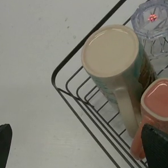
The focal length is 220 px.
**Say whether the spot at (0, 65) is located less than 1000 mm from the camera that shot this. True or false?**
true

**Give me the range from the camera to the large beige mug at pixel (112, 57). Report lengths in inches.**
10.5 in

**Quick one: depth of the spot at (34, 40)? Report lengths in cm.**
58.9 cm

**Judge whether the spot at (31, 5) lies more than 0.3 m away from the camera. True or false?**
true

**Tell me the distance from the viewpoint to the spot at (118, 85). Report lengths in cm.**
27.3 cm

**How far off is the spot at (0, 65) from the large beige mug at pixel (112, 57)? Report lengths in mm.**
432 mm

